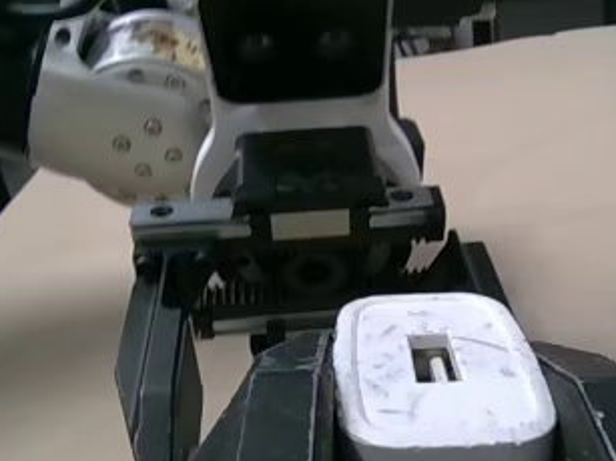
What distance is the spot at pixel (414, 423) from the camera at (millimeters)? 73 mm
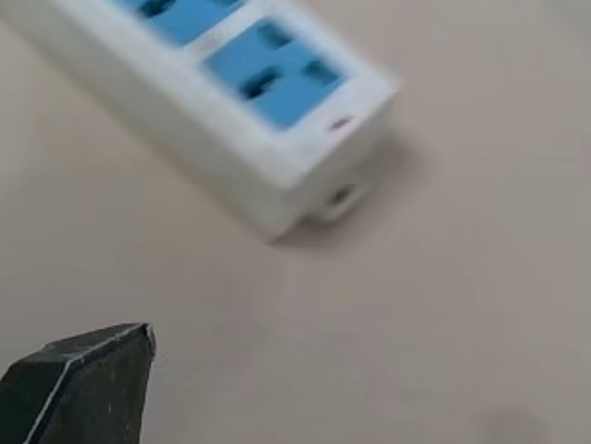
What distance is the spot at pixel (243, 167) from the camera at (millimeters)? 225 mm
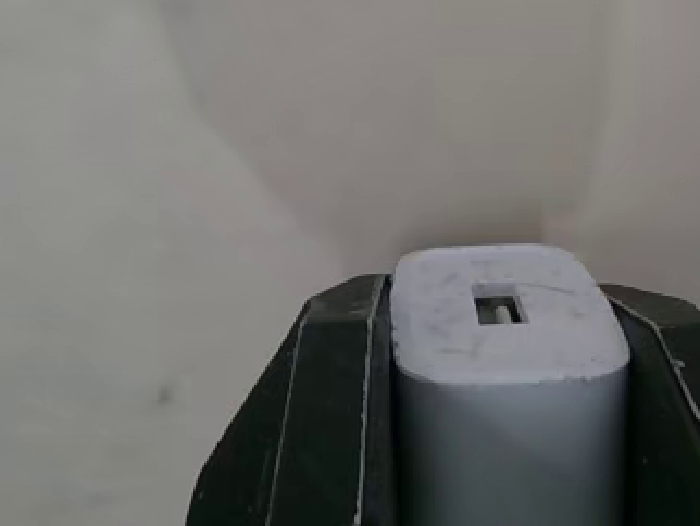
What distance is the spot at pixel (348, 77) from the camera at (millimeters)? 112 mm
